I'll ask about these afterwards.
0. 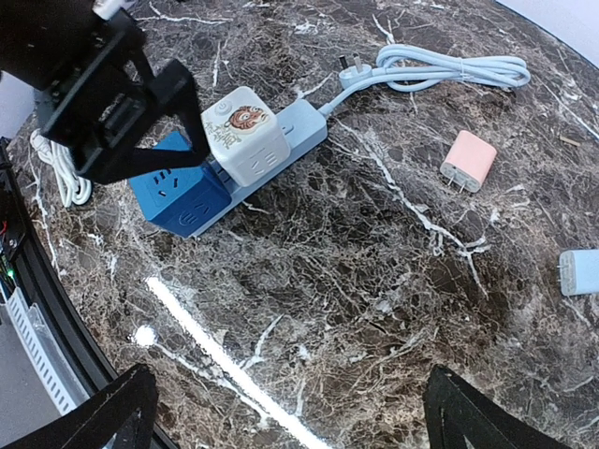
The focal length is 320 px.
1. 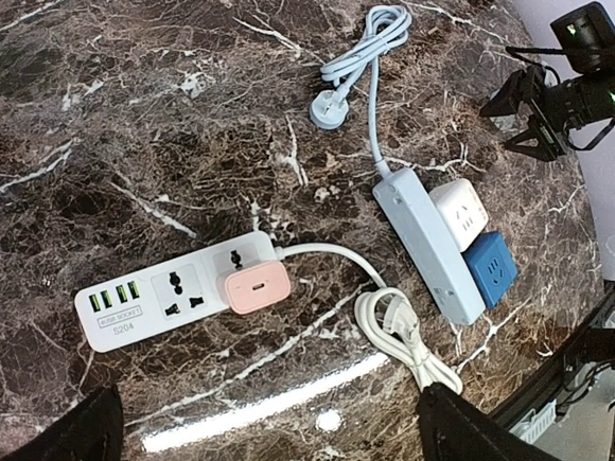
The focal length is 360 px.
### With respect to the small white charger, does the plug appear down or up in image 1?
up

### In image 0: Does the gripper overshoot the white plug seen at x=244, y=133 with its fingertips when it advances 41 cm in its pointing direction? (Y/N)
Y

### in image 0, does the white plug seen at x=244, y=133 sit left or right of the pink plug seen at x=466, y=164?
left

